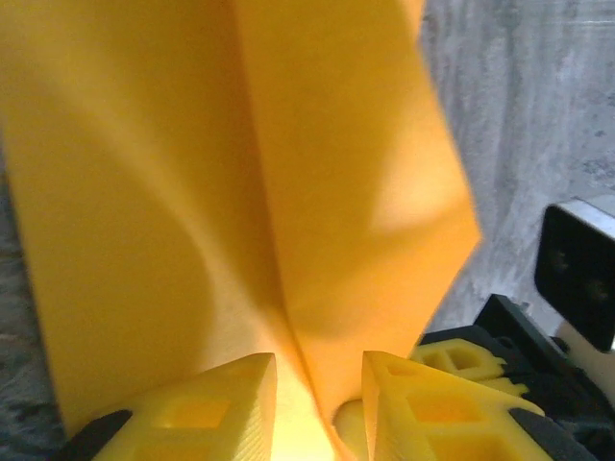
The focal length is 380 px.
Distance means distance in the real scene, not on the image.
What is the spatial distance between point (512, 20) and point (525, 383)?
0.156m

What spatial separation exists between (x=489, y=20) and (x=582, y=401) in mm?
147

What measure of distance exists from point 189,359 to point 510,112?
0.215 m

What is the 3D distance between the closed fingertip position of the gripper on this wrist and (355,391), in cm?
3.8

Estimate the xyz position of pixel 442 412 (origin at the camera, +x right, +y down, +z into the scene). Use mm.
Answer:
(25, 34, 71)

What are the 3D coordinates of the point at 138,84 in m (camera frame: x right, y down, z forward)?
(-0.026, -0.022, 0.056)

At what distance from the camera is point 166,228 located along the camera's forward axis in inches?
2.61

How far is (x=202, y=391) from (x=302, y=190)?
47mm

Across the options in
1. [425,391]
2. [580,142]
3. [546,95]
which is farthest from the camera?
[580,142]

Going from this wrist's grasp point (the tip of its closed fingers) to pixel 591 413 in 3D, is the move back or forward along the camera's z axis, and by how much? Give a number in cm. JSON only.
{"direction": "forward", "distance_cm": 3.2}

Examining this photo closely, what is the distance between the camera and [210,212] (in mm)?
73

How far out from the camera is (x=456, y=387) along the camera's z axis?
2.75 inches

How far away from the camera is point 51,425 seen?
61 millimetres

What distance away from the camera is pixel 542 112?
280 mm

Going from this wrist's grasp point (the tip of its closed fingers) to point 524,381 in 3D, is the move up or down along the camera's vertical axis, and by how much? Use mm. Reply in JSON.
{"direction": "down", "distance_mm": 19}

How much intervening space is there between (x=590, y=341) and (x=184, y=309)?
13.8cm

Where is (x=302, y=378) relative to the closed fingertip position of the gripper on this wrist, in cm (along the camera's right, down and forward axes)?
(-0.4, 1.1, 2.5)

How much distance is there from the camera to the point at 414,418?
0.061m

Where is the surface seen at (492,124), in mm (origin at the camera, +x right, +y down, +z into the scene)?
(93, -55, 194)

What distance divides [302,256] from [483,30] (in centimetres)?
12.4

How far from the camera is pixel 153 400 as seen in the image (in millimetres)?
66

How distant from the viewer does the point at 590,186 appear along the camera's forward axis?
0.643m

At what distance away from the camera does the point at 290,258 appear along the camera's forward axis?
0.095 m

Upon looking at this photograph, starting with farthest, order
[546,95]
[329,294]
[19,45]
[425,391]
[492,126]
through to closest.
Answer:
[546,95]
[492,126]
[329,294]
[425,391]
[19,45]

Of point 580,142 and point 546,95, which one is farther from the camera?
point 580,142

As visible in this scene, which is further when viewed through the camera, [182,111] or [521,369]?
[521,369]
